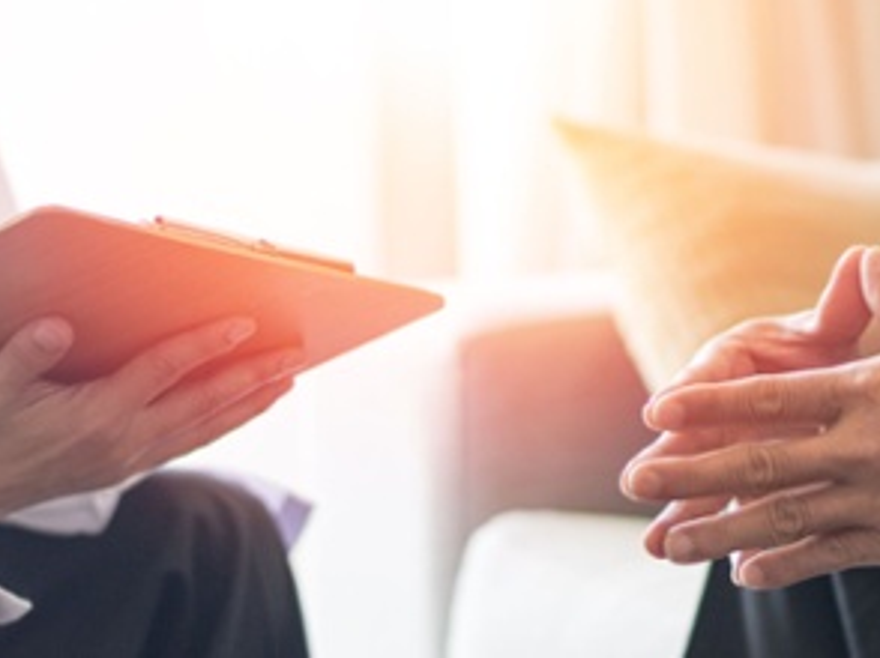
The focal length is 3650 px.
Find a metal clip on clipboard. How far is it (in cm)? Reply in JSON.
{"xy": [249, 243], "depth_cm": 174.1}
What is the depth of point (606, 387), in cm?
243.2
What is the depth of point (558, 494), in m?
2.417
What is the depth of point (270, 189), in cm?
282.3
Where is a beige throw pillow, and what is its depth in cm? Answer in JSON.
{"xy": [809, 216], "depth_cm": 237.3}
